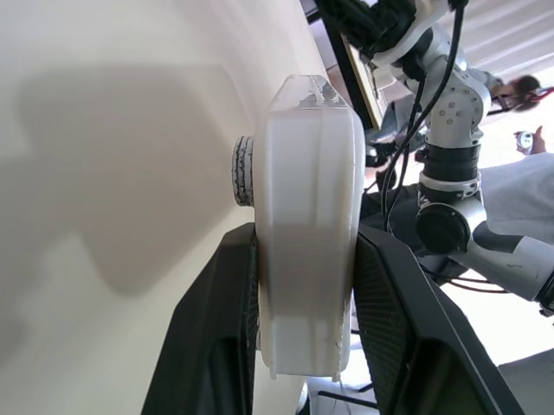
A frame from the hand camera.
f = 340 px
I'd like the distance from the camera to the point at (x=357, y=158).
I'd say 7.9 centimeters.
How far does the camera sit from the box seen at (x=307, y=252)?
Looks like 8.5 centimeters.
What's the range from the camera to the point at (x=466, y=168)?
36.7 centimeters from the camera.
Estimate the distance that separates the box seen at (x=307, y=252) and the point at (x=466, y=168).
I get 34.8 centimeters.
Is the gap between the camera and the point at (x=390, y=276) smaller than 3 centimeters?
No.
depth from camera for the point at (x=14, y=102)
Approximately 11.2 centimeters.
